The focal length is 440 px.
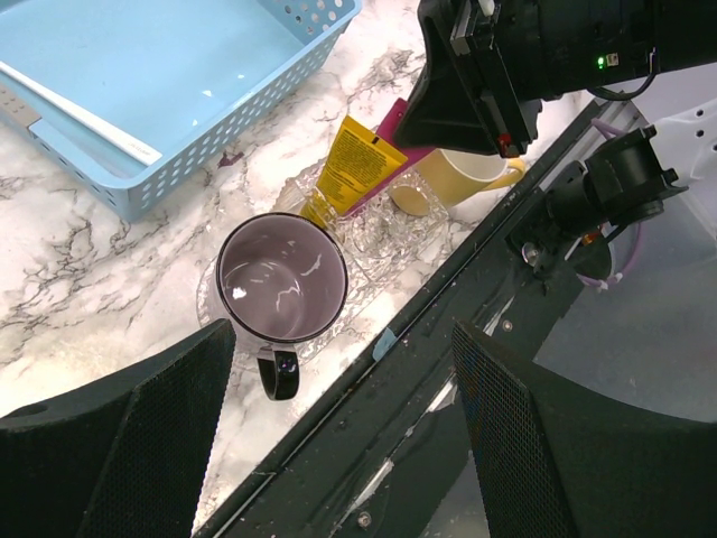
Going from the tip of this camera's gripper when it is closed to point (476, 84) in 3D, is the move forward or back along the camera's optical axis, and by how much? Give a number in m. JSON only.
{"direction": "forward", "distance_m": 0.076}

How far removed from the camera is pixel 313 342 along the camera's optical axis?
1.239 ft

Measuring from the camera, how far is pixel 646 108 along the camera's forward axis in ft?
2.284

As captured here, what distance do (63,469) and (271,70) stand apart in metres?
0.444

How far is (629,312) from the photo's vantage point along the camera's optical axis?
22.03 inches

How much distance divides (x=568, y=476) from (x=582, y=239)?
0.564 meters

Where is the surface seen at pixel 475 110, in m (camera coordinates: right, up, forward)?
(0.061, 0.088, 0.235)

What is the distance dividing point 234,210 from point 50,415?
0.326 m

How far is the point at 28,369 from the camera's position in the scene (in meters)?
0.290

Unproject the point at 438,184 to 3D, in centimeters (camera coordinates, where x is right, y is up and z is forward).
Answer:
(6.6, 7.8, 38.1)

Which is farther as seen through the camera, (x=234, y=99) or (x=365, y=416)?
(x=234, y=99)

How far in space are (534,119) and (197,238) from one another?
0.877 feet

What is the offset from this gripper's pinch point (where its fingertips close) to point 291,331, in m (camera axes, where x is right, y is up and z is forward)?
(-0.050, -0.027, 0.205)

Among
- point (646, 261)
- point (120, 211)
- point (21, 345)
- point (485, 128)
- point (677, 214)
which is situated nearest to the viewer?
point (485, 128)

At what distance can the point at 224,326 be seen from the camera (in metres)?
0.141

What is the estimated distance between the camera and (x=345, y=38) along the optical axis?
49.7 centimetres

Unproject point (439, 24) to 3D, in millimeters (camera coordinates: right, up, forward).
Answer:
(35, 114, 198)

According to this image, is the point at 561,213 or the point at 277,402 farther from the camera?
the point at 561,213

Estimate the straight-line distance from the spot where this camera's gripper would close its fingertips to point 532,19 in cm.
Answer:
16.5

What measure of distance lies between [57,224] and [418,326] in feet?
1.027

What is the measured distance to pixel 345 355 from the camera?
38.7 cm

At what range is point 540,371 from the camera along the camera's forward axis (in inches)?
3.85

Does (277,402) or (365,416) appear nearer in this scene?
(277,402)

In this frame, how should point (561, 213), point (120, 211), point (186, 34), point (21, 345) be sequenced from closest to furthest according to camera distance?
1. point (21, 345)
2. point (120, 211)
3. point (186, 34)
4. point (561, 213)

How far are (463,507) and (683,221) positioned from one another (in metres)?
0.580

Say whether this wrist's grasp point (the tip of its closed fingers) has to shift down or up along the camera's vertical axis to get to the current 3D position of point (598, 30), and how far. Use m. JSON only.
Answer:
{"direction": "up", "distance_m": 0.123}

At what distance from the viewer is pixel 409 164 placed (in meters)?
0.323
